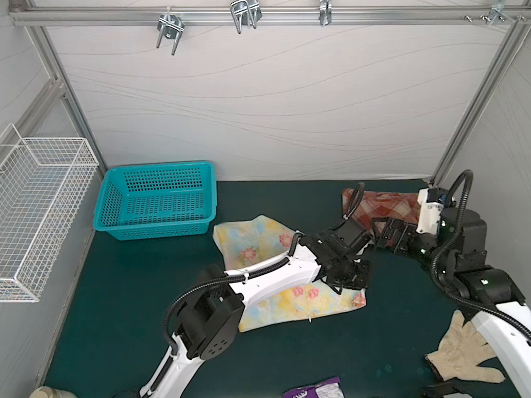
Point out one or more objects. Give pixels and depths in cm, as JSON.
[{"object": "teal plastic basket", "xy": [175, 200], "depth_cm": 118.1}]
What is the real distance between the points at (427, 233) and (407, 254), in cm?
5.4
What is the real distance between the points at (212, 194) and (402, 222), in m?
0.584
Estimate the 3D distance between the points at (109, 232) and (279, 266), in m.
0.658
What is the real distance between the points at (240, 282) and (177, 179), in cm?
72.9
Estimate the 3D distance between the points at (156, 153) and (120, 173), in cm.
13.5
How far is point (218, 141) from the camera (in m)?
1.150
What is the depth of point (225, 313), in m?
0.504
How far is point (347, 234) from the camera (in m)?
0.693
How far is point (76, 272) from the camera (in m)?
1.058
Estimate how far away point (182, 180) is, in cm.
118.3
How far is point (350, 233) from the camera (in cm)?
69.9
